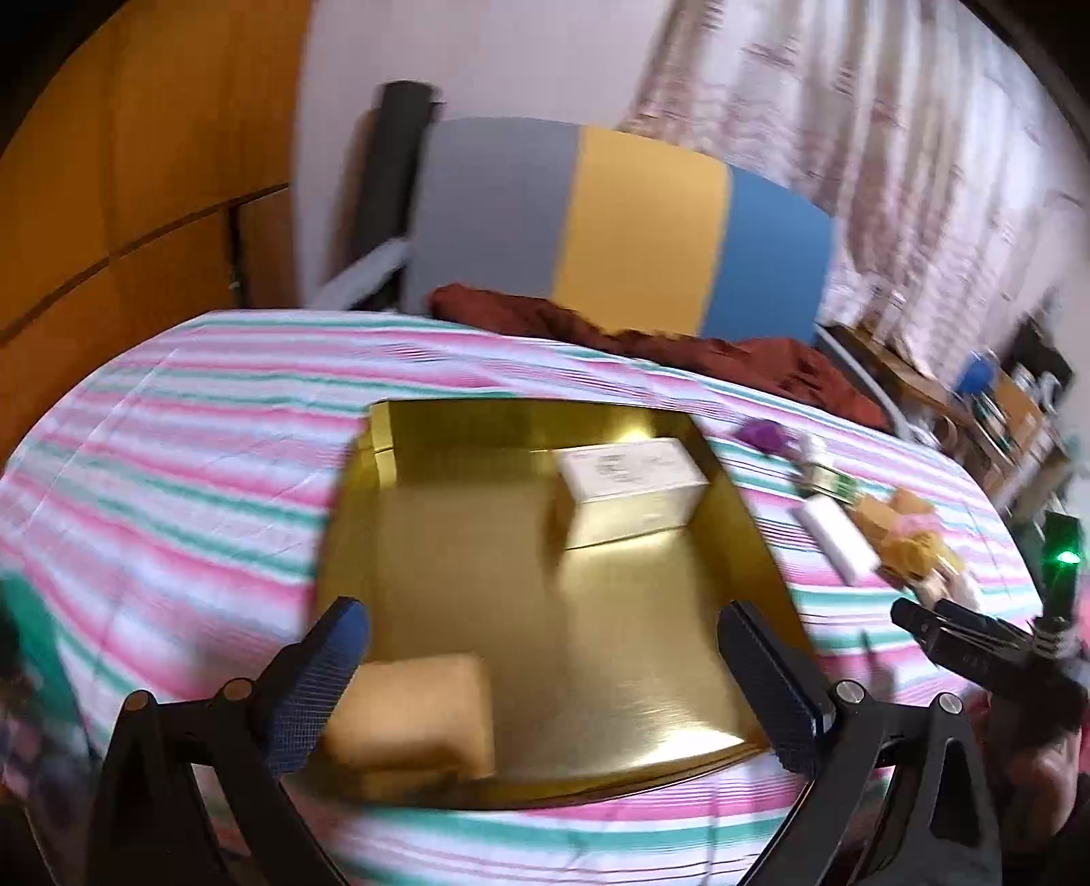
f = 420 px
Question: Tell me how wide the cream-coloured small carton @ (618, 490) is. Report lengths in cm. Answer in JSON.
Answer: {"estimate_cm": 6.8}

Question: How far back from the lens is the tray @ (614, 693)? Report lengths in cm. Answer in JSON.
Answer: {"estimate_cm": 22.3}

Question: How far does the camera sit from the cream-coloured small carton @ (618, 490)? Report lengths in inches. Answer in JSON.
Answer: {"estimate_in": 10.8}

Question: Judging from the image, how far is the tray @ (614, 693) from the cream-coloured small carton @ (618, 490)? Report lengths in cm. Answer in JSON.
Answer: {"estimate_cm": 13.0}

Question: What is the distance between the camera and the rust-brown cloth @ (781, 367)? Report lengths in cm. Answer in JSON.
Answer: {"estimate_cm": 64.6}

